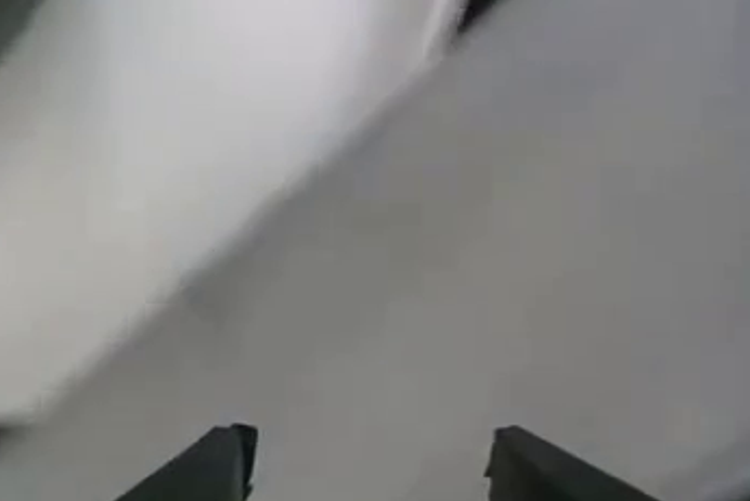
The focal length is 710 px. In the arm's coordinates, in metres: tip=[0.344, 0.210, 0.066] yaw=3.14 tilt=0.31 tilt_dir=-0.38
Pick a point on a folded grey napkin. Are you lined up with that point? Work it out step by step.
Folded grey napkin: pixel (666, 239)
Where the gripper would land: (437, 364)
Gap right in the image: about 0.047 m
Gap up in the image: about 0.030 m
Image right, in the arm's axes = (cos(yaw), sin(yaw)) = (cos(3.14), sin(3.14)) = (-1.000, 0.002)
Image up, in the arm's axes = (-sin(yaw), cos(yaw)) = (-0.002, -1.000)
Move = gap right * image right + gap up * image up = 0.047 * (-1.000, 0.002) + 0.030 * (-0.002, -1.000) = (-0.047, -0.030) m
Target = tip + move = (0.344, 0.210) + (-0.047, -0.030) = (0.297, 0.180) m
Length of the move = sqrt((-0.047)^2 + (-0.030)^2) = 0.056 m
Lined up (within 0.02 m)? 0.056 >= 0.02, so no
